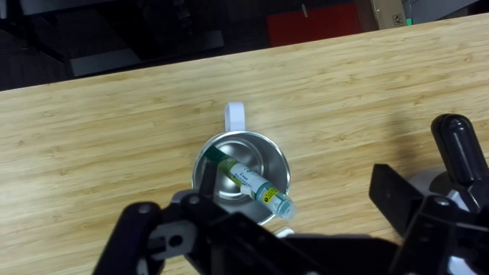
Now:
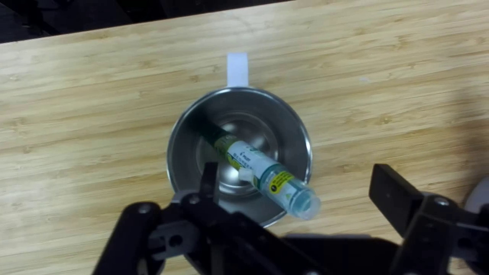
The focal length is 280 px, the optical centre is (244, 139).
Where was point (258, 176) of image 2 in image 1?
[254, 191]
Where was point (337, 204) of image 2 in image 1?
[307, 202]
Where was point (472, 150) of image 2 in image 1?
[402, 157]
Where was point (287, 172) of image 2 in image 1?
[274, 188]
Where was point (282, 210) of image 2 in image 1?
[271, 213]
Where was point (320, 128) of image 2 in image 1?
[293, 145]
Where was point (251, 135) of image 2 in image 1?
[243, 153]
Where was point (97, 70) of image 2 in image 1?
[118, 106]
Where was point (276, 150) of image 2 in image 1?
[262, 164]
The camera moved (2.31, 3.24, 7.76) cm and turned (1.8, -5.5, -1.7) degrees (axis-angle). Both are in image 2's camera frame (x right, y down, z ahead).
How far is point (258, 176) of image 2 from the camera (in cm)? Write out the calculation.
Match in image 1: (254, 191)
Lens distortion: small
With the camera's turn undone = (254, 191) rotated by (-1.8, 5.5, 1.7) degrees = (280, 201)
Shift in y = 201 - 176 = 25 px
Pixels from centre = 201 - 139 = 62 px
Depth = (focal length × move down - pixels from centre × move ahead) / shift = (280 × 3.24 - 62 × 7.76) / 25 = (907.2 - 481.12) / 25 = 426.08 / 25 = 17.0 cm
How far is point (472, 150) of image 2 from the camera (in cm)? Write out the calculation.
Match in image 1: (402, 157)
Lens distortion: small
With the camera's turn undone = (402, 157) rotated by (-1.8, 5.5, 1.7) degrees = (439, 173)
Shift in x = 439 - 472 = -33 px
Pixels from centre = 439 - 244 = 195 px
Depth = (focal length × move right - pixels from centre × move ahead) / shift = (280 × 2.31 - 195 × 7.76) / (-33) = (646.8 - 1513.2) / (-33) = -866.4 / (-33) = 26.3 cm
